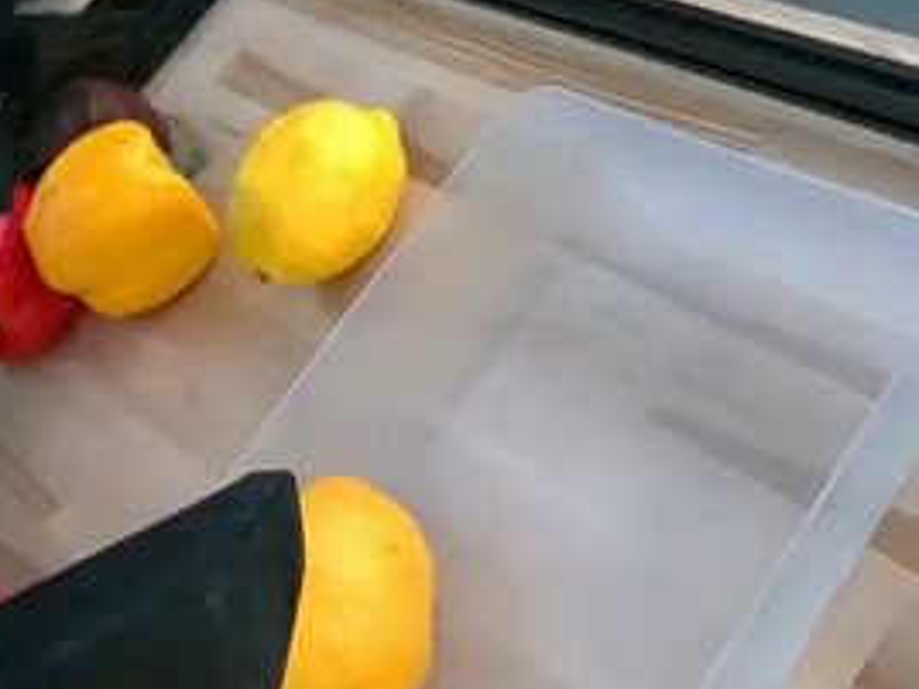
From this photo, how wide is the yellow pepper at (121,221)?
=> 7.6 cm
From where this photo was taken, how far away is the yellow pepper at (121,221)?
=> 49.3 cm
